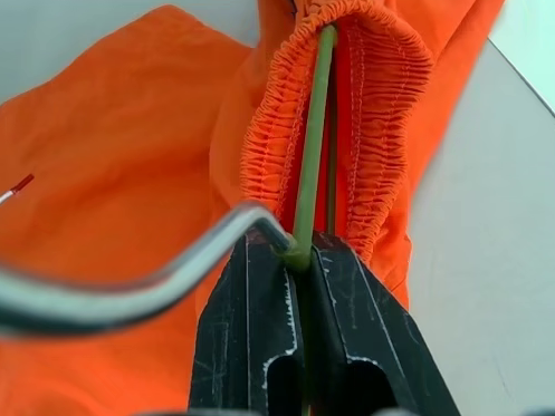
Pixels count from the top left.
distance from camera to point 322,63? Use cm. 11.1 centimeters
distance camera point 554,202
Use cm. 26.3 centimeters
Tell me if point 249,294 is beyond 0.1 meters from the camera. No
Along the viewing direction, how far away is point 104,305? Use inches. 2.6 inches
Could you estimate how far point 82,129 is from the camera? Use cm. 24.3 centimeters
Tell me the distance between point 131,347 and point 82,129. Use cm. 12.3 centimeters
